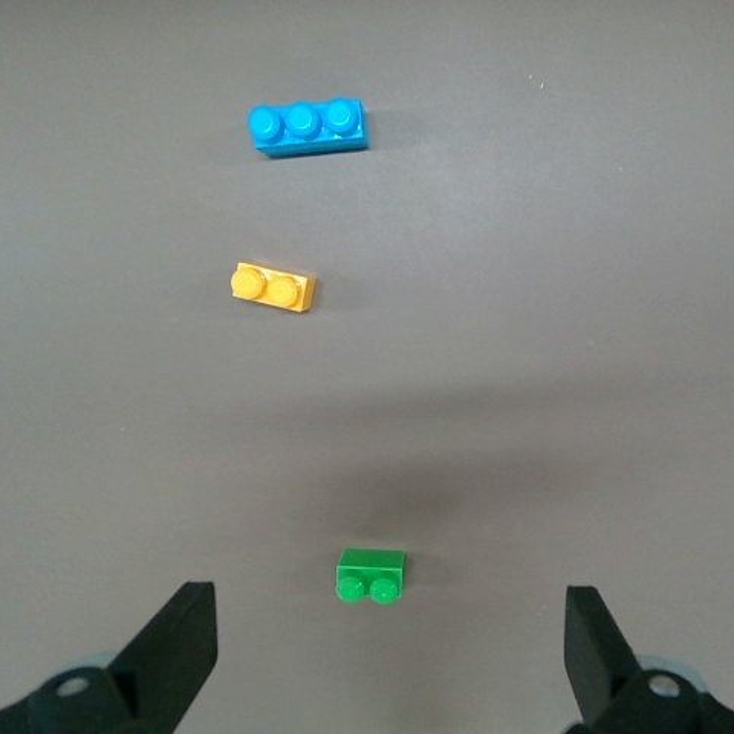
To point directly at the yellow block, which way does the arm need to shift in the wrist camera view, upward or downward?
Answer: Shift up.
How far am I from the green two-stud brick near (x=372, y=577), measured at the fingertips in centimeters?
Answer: I'd put it at 42 cm.
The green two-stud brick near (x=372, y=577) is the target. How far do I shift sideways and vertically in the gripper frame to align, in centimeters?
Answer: Shift 5 cm left and 17 cm down.
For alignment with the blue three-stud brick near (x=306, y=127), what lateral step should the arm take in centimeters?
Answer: Best guess: 9 cm left.
